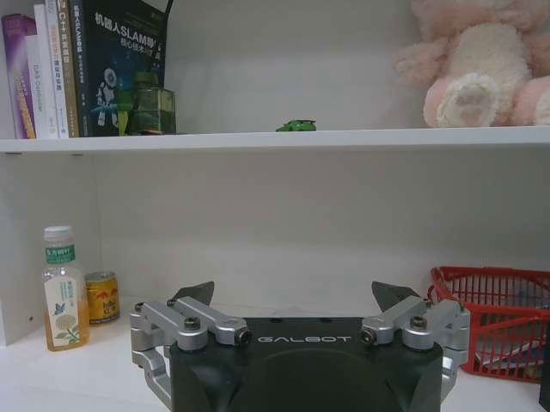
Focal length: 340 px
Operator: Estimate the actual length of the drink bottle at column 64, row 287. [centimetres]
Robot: I'd put the drink bottle at column 64, row 287 at 20.6 centimetres.
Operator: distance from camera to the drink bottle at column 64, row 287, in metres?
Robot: That's 0.544 metres.
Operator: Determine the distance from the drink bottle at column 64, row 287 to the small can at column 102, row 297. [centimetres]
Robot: Looks like 9.7 centimetres.
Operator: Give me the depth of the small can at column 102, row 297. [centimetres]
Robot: 63.1 centimetres or so.
